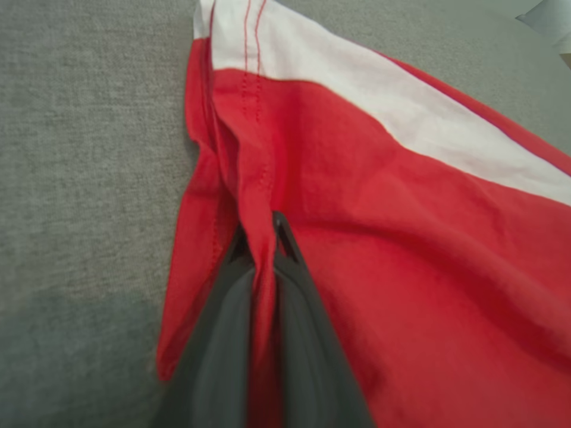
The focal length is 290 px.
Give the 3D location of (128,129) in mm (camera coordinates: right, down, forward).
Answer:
(-46, -25, 79)

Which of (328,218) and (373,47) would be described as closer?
(328,218)

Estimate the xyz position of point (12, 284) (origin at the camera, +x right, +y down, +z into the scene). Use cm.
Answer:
(-6.1, 1.6, 5.8)

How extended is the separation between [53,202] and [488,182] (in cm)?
18.7

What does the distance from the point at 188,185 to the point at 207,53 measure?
0.171 ft

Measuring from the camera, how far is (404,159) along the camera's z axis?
0.448 feet

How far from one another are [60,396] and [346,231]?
92 mm

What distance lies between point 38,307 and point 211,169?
0.184 feet

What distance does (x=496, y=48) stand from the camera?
0.254 m

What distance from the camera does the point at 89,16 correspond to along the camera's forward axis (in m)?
0.083

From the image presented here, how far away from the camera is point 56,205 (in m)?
0.066

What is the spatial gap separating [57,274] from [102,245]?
0.038 ft

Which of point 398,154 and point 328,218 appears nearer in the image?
point 328,218

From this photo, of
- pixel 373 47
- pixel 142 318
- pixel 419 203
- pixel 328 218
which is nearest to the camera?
pixel 142 318

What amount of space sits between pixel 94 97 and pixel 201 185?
0.040 metres

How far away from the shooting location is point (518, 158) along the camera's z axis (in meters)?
0.183

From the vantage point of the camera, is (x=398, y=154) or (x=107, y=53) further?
(x=398, y=154)

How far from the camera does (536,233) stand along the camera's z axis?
156mm

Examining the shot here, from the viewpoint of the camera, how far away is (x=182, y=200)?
8.3 cm

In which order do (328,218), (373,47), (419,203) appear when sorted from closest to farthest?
(328,218) → (419,203) → (373,47)

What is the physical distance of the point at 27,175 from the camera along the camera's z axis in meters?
0.064

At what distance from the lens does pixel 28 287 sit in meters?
0.059

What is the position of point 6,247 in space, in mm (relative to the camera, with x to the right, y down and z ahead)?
(-64, 8, 59)
